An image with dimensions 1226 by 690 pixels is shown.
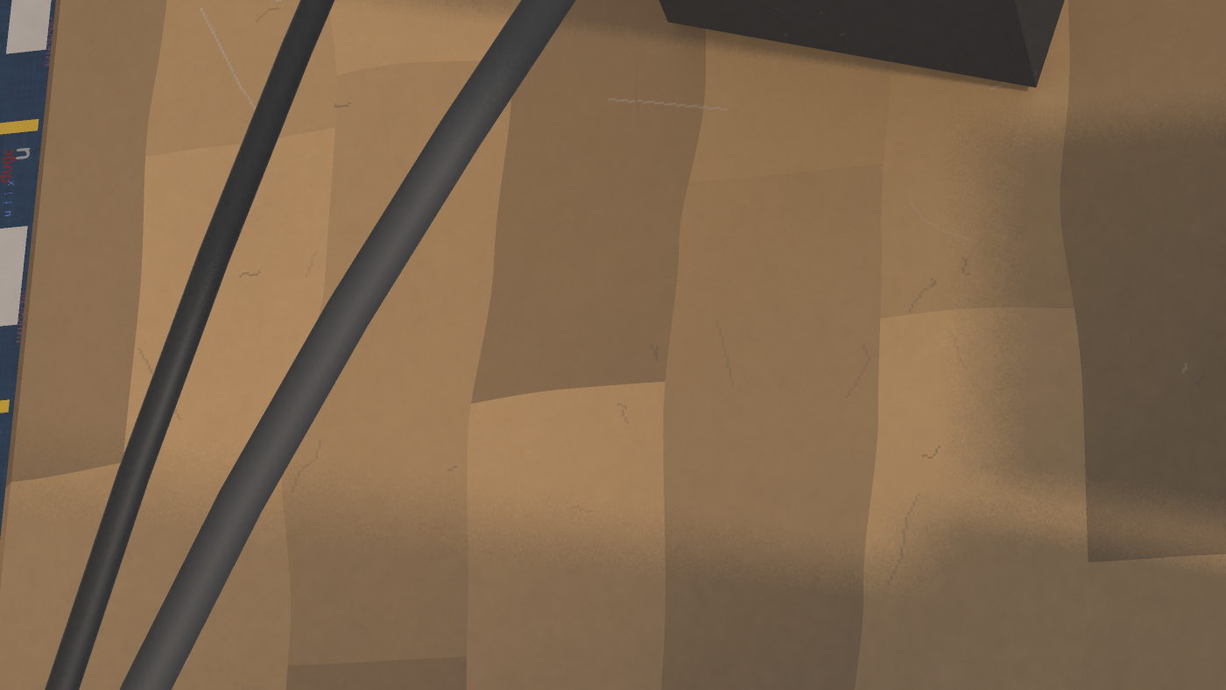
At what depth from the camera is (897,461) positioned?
679 mm

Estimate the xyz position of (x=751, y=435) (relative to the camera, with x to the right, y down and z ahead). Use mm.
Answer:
(27, 18, 688)

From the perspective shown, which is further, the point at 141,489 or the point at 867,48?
the point at 867,48

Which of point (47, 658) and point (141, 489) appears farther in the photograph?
point (47, 658)

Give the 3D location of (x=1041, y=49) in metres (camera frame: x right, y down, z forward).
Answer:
(0.085, -0.059, 0.704)

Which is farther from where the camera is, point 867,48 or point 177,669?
point 867,48

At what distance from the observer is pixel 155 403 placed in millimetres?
446

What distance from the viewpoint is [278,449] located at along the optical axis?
0.383 metres

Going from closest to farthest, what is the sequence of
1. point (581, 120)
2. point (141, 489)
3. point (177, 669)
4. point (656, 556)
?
point (177, 669) → point (141, 489) → point (656, 556) → point (581, 120)

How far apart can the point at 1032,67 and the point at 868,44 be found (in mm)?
34

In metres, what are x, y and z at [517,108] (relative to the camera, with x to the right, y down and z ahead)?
(-0.020, -0.049, 0.734)

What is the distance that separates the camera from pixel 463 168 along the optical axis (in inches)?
15.31

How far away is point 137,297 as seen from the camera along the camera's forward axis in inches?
28.93

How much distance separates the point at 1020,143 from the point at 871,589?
0.098 meters

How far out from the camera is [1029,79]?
704 mm

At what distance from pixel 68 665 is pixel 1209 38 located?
0.337 metres

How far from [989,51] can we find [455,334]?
0.121 metres

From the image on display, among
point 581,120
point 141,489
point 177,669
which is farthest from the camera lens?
point 581,120

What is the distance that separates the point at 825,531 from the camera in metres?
0.676

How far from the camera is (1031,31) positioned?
0.693 m

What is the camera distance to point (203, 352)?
72.5 cm

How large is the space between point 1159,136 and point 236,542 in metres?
0.352

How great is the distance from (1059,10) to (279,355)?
0.172 metres
